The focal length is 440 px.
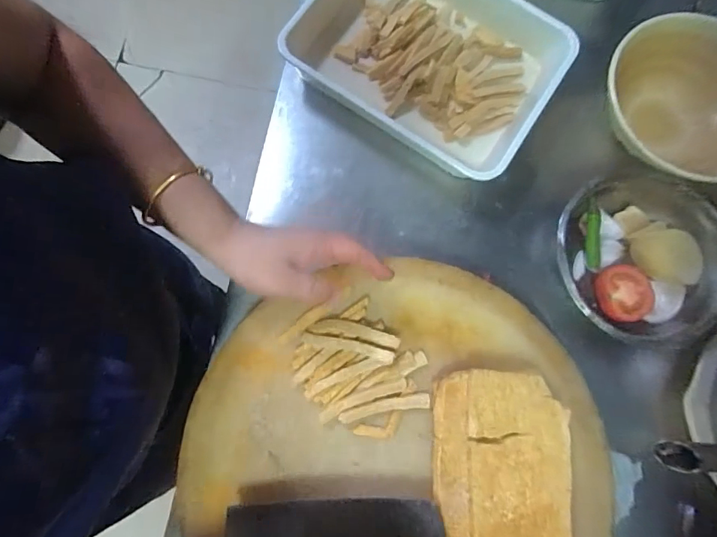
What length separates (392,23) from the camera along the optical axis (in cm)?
56.9

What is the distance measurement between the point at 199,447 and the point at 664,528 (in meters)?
0.513

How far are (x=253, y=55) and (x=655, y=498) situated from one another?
5.669 feet

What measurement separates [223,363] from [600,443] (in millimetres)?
388

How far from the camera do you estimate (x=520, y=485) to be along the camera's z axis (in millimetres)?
425

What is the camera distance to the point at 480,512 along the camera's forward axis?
42.0 centimetres

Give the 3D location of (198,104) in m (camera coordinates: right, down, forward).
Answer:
(-0.526, -0.538, 1.365)

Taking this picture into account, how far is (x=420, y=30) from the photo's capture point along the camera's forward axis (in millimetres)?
563

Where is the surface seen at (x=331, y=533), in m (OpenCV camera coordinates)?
(-0.026, 0.234, 0.396)

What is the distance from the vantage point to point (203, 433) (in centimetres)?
43.1

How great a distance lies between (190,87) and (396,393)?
129.3cm

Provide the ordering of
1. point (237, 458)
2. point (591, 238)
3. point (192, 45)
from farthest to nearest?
point (192, 45) → point (591, 238) → point (237, 458)

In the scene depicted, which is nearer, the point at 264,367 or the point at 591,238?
the point at 264,367

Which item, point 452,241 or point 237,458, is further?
point 452,241

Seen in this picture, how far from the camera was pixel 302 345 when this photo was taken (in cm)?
44.0

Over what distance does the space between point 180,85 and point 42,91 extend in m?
1.233

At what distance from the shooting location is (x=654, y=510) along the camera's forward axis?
53.2cm

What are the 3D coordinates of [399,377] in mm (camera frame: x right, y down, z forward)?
(40, 111, 455)

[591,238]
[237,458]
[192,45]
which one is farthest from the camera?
[192,45]

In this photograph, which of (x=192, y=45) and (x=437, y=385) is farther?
(x=192, y=45)

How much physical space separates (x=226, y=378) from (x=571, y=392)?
0.350m

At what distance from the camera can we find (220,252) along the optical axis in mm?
356

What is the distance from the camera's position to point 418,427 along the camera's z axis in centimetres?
46.1
